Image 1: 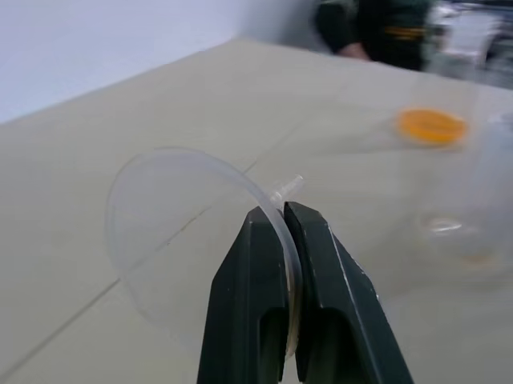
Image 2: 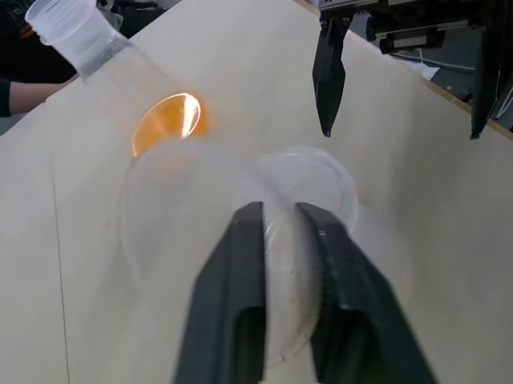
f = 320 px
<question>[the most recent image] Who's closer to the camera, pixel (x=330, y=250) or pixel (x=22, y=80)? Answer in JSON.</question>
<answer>{"result": "pixel (x=330, y=250)"}</answer>
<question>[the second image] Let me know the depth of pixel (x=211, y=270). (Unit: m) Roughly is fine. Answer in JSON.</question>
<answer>{"result_m": 0.07}</answer>
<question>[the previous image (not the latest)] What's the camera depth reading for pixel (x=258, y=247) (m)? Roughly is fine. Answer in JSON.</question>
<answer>{"result_m": 0.07}</answer>
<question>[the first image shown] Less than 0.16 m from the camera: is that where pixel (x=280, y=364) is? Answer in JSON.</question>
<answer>{"result": true}</answer>
